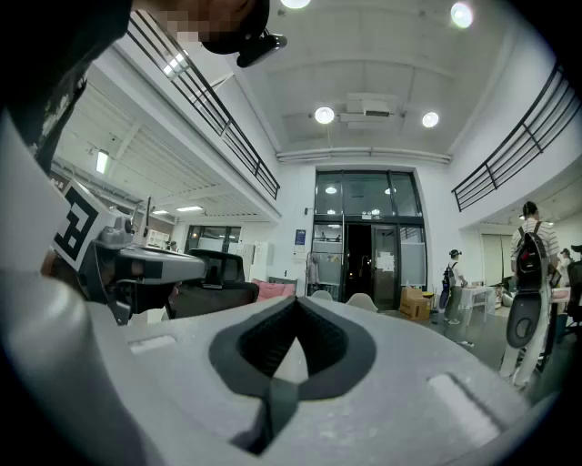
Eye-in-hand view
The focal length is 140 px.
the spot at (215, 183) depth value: 2.8 meters
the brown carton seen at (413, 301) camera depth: 2.5 meters
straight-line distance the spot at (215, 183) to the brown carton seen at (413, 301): 5.5 meters
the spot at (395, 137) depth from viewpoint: 3.8 meters
